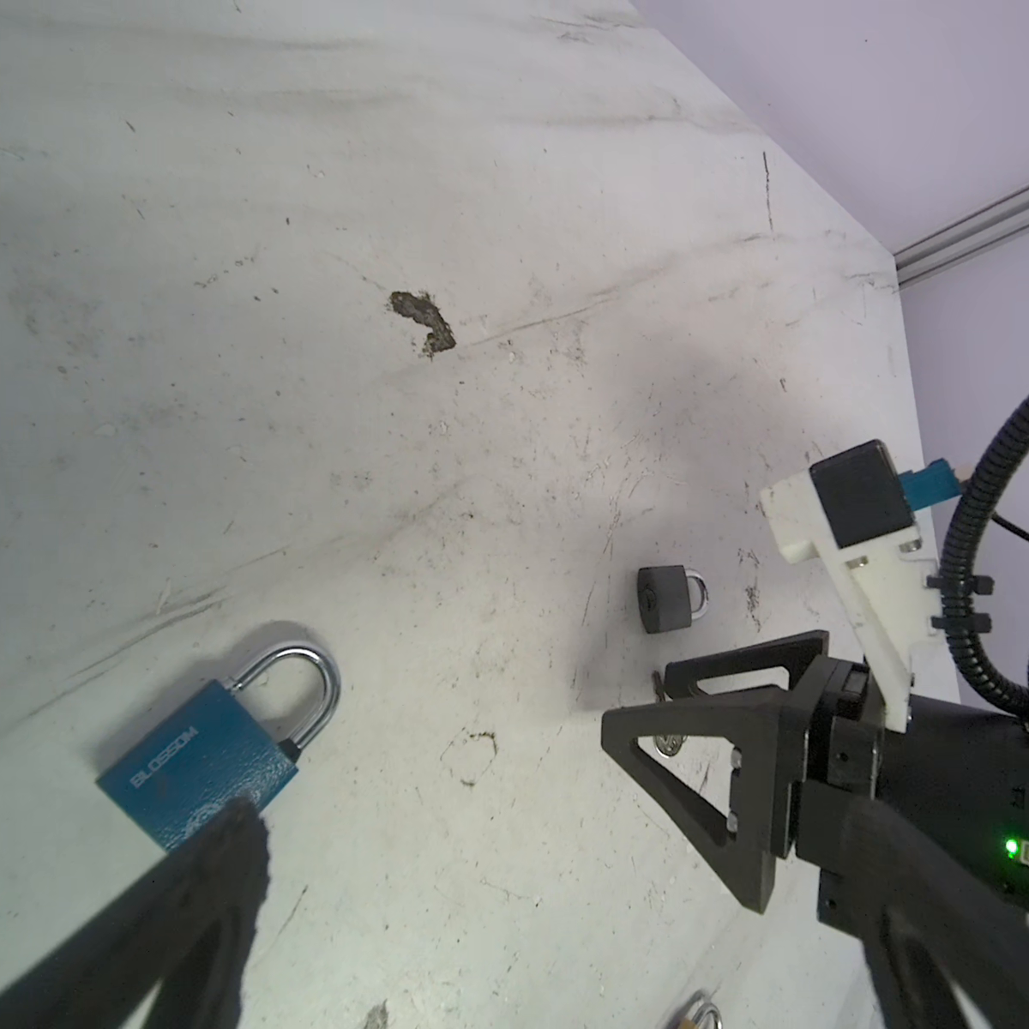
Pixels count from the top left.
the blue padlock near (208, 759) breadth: 0.04m
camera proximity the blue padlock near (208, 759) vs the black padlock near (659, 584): The blue padlock
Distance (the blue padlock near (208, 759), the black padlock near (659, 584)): 0.20m
